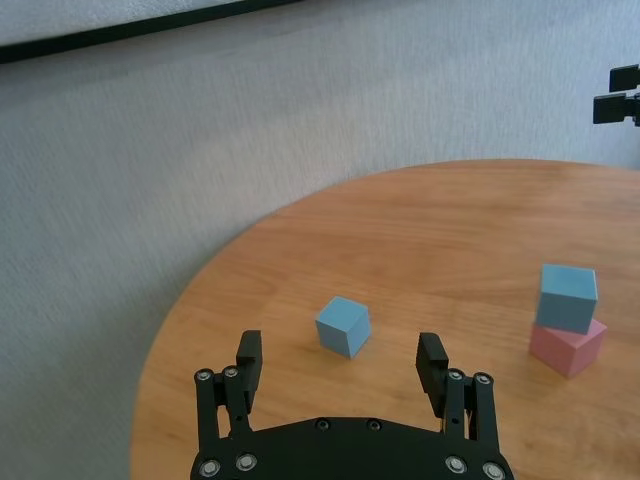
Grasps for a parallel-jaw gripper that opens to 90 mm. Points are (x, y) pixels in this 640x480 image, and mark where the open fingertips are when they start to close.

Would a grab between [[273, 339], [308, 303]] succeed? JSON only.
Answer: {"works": false, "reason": "misses"}

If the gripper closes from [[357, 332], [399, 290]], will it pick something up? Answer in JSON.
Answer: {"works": false, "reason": "finger_hits_object"}

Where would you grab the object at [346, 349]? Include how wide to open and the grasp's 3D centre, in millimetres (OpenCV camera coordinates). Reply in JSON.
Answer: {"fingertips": [[297, 339], [395, 335]], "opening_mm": 79, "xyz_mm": [24, 74, 313]}

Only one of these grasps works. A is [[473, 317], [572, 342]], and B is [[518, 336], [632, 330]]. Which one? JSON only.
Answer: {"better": "B", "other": "finger_hits_object"}

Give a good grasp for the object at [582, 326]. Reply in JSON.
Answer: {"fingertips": [[517, 306], [622, 331]]}

